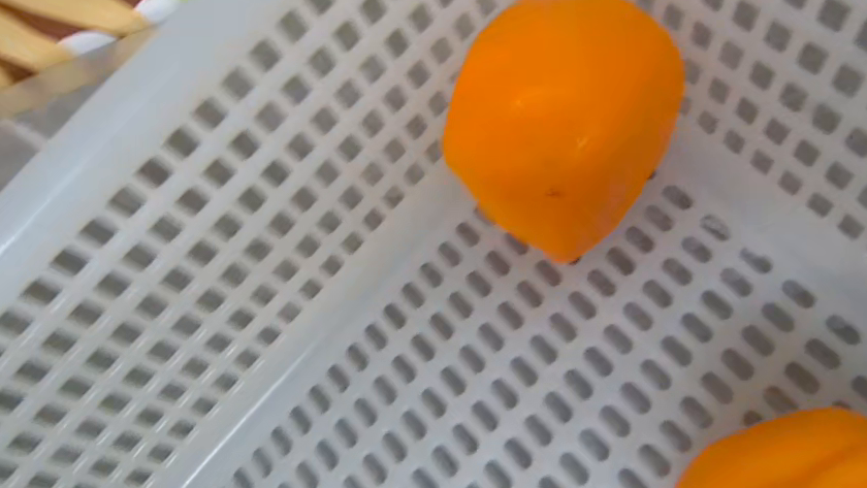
**Question:** How wide is the orange at (570, 85), for grasping purposes, in mm?
**Answer:** approximately 60 mm

**Question:** Camera distance of the orange at (570, 85), in mm?
**Answer:** approximately 180 mm

